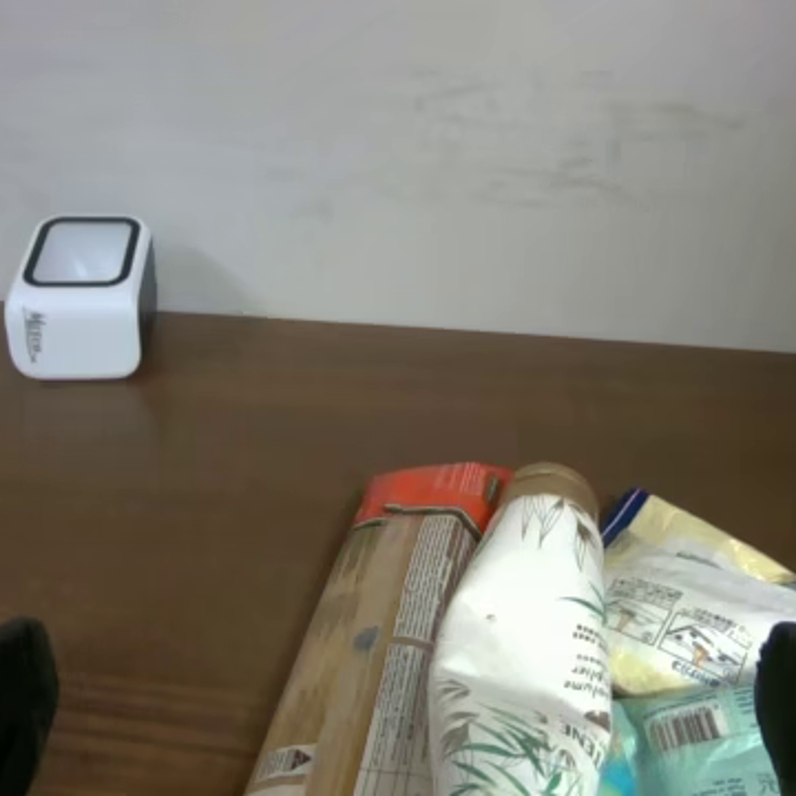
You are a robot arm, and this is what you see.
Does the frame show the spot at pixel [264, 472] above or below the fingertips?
above
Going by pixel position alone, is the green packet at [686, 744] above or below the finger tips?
below
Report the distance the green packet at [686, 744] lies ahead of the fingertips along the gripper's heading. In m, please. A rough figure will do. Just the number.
0.10
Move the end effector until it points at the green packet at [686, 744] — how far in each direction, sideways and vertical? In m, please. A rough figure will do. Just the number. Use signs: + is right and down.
0.10, 0.14
